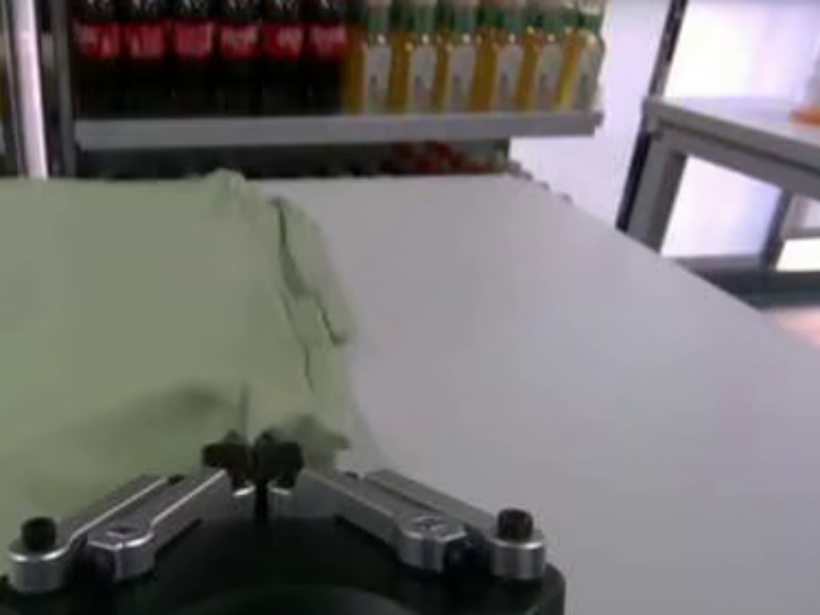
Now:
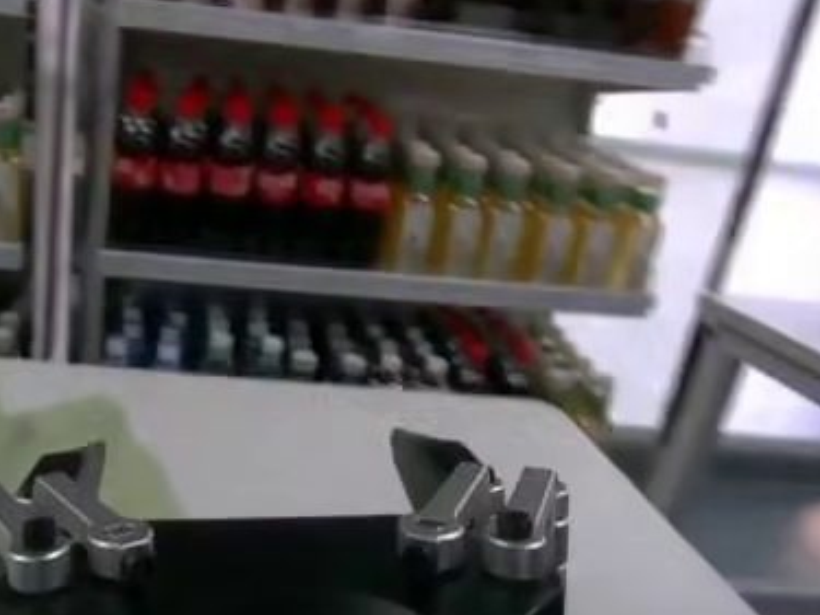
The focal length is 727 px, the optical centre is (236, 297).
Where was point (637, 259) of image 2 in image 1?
[584, 78]
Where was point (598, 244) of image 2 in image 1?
[547, 67]
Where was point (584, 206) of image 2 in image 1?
[532, 32]
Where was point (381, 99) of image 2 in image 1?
out of view
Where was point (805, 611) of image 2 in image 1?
hidden
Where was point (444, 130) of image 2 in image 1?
out of view
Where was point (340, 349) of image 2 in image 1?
hidden
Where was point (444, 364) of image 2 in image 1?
hidden
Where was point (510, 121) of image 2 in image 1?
out of view
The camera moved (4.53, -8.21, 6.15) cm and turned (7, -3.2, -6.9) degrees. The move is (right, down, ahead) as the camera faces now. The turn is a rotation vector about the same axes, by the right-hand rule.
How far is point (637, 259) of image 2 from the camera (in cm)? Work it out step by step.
In image 1: (584, 78)
Lens distortion: small
With the camera's turn undone = (584, 78) rotated by (-7, 3.2, 6.9) degrees = (644, 212)
Parallax in y = 212 - 259 = -47 px
Pixels from centre = 212 - 297 = -85 px
Depth = (focal length * move down - pixels from centre * move ahead) / parallax = (727 * (-8.21) - (-85) * 6.15) / (-47) = (-5968.67 - (-522.75)) / (-47) = -5445.92 / (-47) = 115.9 cm
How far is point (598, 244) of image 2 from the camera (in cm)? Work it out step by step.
In image 1: (547, 67)
Lens distortion: small
With the camera's turn undone = (547, 67) rotated by (-7, 3.2, 6.9) degrees = (607, 197)
Parallax in y = 197 - 244 = -47 px
Pixels from centre = 197 - 297 = -100 px
Depth = (focal length * move down - pixels from centre * move ahead) / parallax = (727 * (-8.21) - (-100) * 6.15) / (-47) = (-5968.67 - (-615)) / (-47) = -5353.67 / (-47) = 113.9 cm
